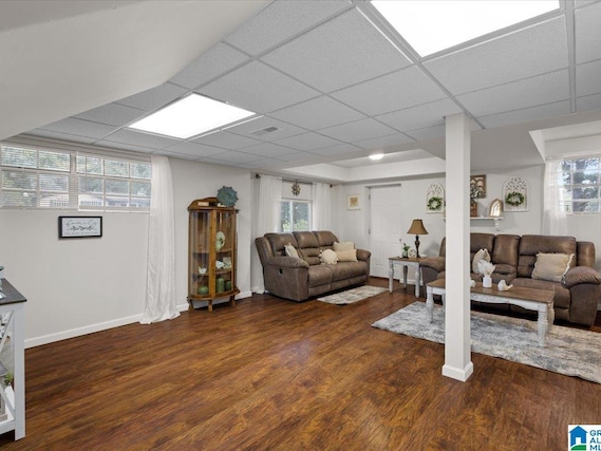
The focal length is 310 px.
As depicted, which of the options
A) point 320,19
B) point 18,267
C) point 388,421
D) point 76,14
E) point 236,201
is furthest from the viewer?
point 236,201

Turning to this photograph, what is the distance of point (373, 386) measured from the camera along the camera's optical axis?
252 cm

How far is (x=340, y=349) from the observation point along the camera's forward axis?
10.7 feet

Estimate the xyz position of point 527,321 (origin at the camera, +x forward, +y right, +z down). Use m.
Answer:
(4.00, 2.92, 1.24)

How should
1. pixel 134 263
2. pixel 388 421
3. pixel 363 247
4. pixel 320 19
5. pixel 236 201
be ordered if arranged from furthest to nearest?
pixel 363 247 > pixel 236 201 > pixel 134 263 > pixel 388 421 > pixel 320 19

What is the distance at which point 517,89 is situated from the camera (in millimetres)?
2103

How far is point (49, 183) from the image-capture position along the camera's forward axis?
3.39m

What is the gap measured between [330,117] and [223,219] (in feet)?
9.06

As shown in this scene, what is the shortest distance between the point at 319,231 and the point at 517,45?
5.39m

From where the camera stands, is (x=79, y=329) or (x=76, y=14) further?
(x=79, y=329)

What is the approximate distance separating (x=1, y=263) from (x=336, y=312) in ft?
12.9

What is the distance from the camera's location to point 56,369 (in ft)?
9.09

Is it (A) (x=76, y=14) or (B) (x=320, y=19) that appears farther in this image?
(B) (x=320, y=19)

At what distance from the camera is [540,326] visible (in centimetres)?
325

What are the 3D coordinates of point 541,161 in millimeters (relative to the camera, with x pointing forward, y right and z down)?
(4756, 3691, -987)

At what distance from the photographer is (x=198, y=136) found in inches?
131

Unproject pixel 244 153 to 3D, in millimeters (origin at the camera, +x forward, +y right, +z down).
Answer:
(4138, -755, -966)

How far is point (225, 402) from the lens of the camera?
2.28 m

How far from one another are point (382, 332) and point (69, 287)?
3.71 m

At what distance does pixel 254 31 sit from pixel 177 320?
3796mm

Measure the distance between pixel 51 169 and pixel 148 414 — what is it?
288 cm

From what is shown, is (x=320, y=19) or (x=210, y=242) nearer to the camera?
(x=320, y=19)

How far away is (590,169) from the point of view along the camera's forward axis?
184 inches
